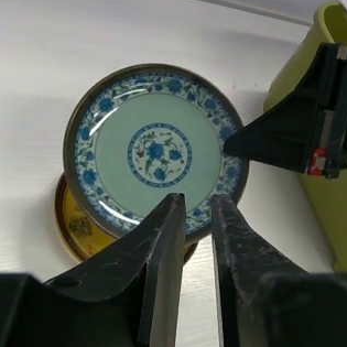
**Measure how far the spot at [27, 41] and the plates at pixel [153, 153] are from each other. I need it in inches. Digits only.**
10.3

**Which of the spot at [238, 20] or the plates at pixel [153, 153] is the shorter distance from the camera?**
plates at pixel [153, 153]

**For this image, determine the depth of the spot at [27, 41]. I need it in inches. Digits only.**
20.3

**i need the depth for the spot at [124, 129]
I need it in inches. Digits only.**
13.9

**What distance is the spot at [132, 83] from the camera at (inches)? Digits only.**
13.8

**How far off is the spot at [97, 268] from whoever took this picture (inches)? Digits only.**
3.3

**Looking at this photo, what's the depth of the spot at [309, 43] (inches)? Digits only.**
20.4

